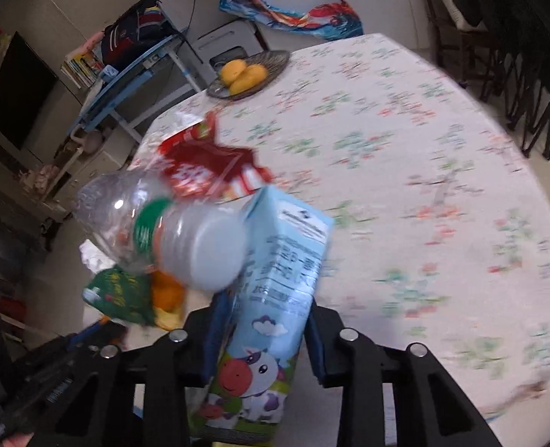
* **the fruit plate at 248,73 z distance from camera:** 283 mm.
* **the red wrapper at 210,165 range from camera:** 187 mm.
* **the point at 110,398 depth (from camera):** 39 mm.
* **the point at 287,312 z distance from camera:** 90 mm.
* **camera-to-point at 326,384 distance:** 63 mm.
* **camera depth of the blue milk carton at 275,306:** 90 mm.
